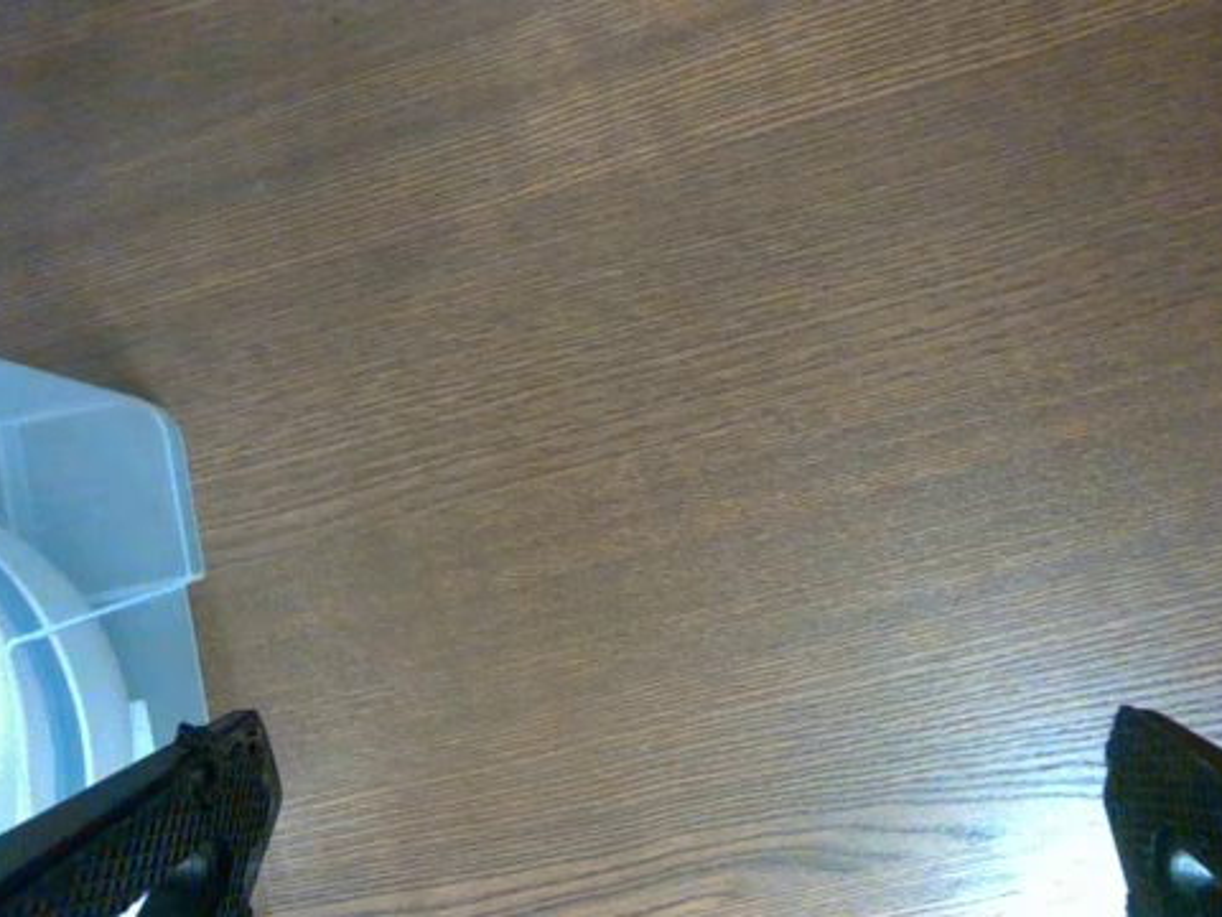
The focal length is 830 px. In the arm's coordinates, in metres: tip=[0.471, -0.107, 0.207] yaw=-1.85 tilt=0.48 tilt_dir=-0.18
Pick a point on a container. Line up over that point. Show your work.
Container: pixel (3, 650)
Where the gripper would land: (702, 577)
Gap right in the image ~ -0.211 m
Gap up in the image ~ -0.019 m
Image right, in the arm's axes = (cos(yaw), sin(yaw)) = (cos(-1.85), sin(-1.85)) = (-0.276, -0.961)
Image up, in the arm's axes = (-sin(yaw), cos(yaw)) = (0.961, -0.276)
Move = gap right * image right + gap up * image up = -0.211 * (-0.276, -0.961) + (-0.019) * (0.961, -0.276) = (0.040, 0.208) m
Goal = tip + move = (0.471, -0.107) + (0.040, 0.208) = (0.511, 0.101) m
Length of the move = sqrt(0.040**2 + 0.208**2) = 0.212 m
Lined up to begin with (within 0.02 m)? 0.212 >= 0.02, so no
